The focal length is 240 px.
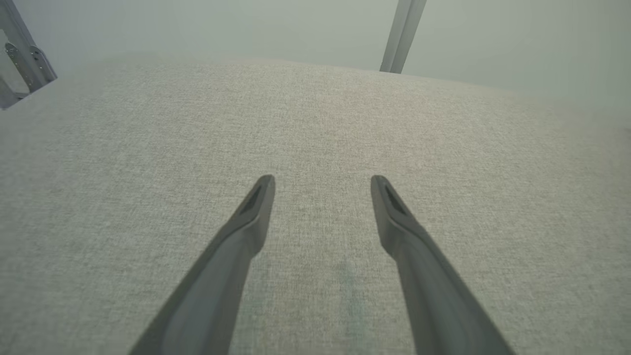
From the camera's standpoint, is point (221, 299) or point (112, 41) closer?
point (221, 299)

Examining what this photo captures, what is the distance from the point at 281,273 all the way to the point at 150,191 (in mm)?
108

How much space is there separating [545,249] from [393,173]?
4.61 inches

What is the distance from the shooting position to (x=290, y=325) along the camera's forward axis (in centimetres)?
12.0

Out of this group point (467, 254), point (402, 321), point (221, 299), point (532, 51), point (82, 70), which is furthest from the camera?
point (532, 51)

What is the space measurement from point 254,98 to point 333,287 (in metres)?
0.204

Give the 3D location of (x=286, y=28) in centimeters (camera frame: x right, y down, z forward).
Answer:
(-7.4, -35.6, 59.9)

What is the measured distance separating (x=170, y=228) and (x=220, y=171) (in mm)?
52

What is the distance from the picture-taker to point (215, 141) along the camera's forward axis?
0.203 m

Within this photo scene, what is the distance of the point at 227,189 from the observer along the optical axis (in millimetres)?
170

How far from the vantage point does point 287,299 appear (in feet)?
0.420

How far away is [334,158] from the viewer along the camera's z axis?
202mm

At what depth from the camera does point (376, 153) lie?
21.2 cm

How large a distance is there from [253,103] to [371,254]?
0.187 meters

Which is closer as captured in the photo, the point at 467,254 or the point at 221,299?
the point at 221,299

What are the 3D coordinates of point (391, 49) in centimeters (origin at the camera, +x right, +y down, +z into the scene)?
(20.3, -32.2, 63.7)

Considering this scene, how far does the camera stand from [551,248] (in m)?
0.163

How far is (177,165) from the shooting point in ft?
0.594

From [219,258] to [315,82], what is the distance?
10.83 inches

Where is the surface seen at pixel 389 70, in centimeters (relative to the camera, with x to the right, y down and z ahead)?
(20.8, -28.0, 67.7)

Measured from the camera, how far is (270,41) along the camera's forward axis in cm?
62.0

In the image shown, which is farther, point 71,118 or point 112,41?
point 112,41

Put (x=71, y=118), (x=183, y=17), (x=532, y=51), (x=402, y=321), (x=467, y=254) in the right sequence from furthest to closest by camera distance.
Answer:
(x=532, y=51) → (x=183, y=17) → (x=71, y=118) → (x=467, y=254) → (x=402, y=321)
